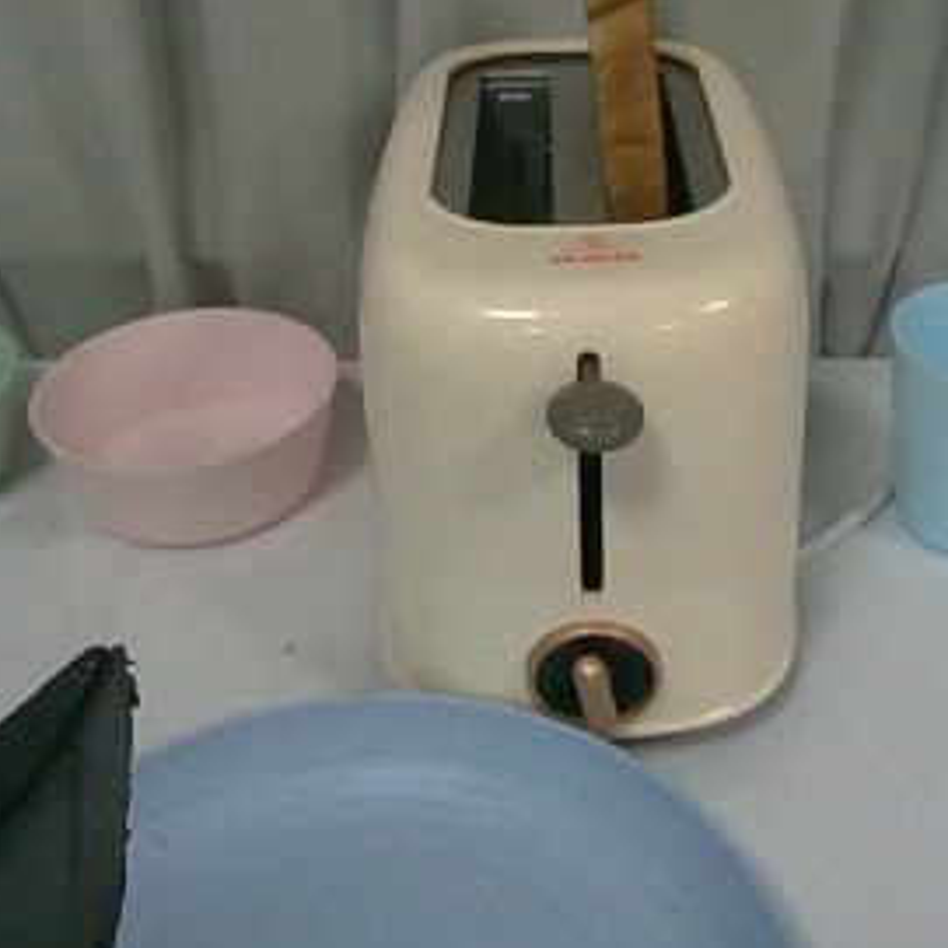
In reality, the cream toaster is 12.1 centimeters wide.
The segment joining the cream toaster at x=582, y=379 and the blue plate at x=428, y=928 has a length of 15.6 centimeters.
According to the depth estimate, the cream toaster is 35.3 centimeters from the camera.
